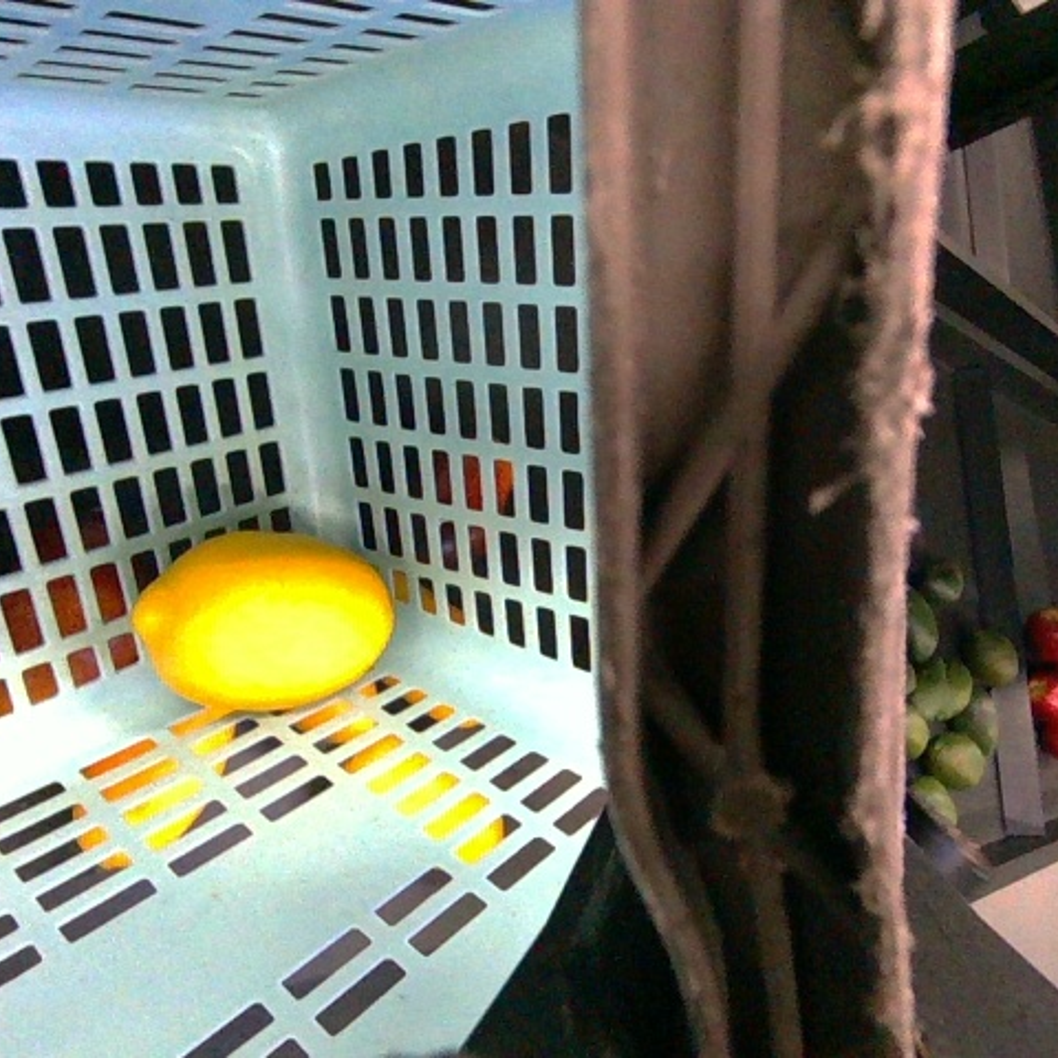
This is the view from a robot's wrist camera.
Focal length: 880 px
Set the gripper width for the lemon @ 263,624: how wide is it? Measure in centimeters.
6

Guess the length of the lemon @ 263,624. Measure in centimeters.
8

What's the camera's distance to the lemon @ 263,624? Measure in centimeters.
28

